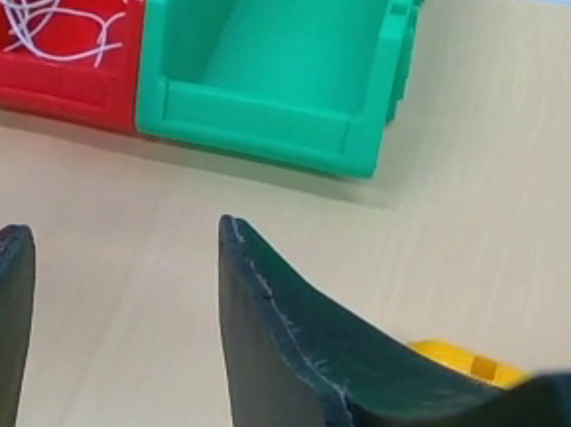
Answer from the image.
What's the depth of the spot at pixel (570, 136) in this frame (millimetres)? 406 millimetres from the camera.
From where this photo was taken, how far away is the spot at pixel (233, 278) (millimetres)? Somewhere near 116 millimetres.
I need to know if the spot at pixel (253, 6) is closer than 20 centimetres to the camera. No.
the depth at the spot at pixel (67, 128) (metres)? Roughly 0.425 metres.
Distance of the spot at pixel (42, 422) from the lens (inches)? The spot at pixel (42, 422) sits about 13.3 inches away.
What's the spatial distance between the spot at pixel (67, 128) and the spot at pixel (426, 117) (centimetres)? I get 19.4 centimetres.
